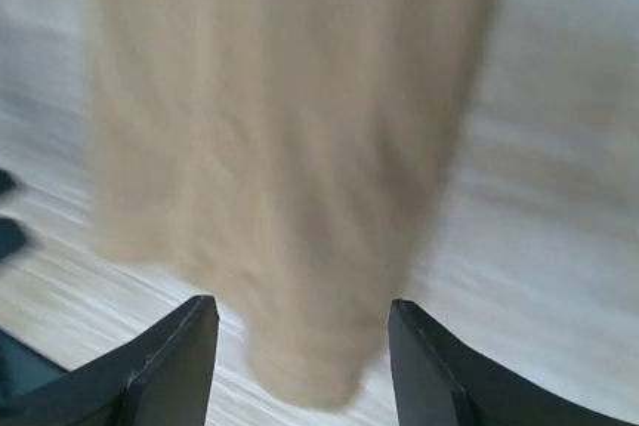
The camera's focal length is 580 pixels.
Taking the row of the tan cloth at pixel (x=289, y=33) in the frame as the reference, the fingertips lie below it.
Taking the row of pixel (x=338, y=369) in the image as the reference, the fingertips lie above it.
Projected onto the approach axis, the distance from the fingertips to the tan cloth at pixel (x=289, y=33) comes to 8.9 cm.
